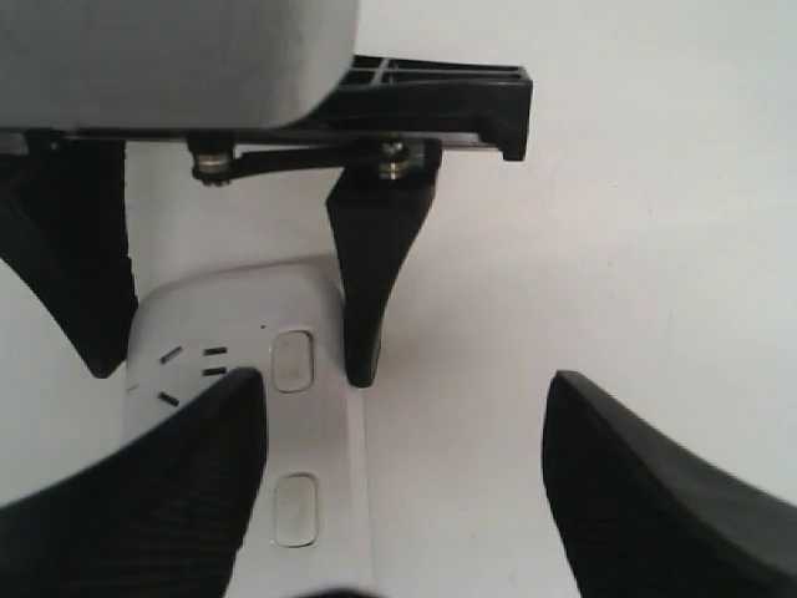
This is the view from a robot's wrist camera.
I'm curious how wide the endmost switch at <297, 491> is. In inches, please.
0.5 in.
